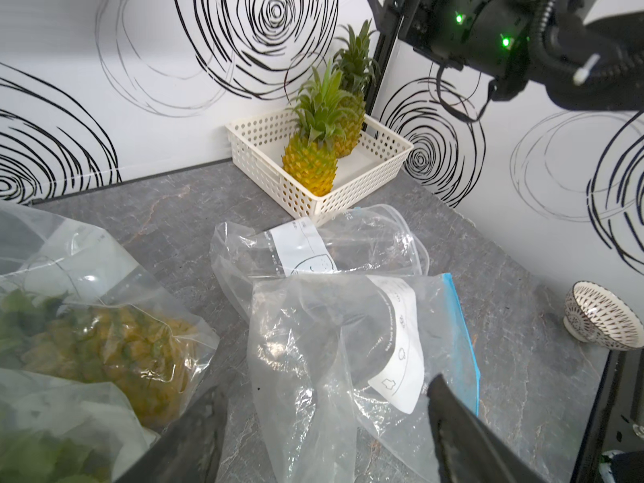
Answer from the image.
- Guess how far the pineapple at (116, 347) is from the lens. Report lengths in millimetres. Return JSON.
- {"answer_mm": 222}
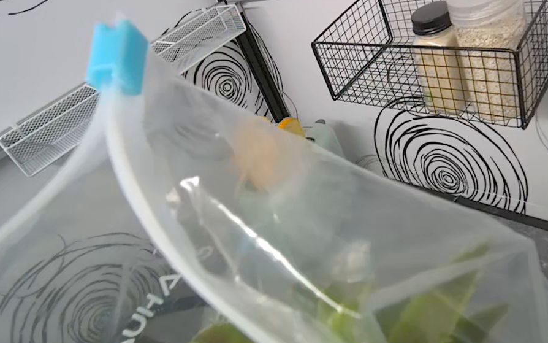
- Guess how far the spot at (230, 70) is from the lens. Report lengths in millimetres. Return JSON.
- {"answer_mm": 953}
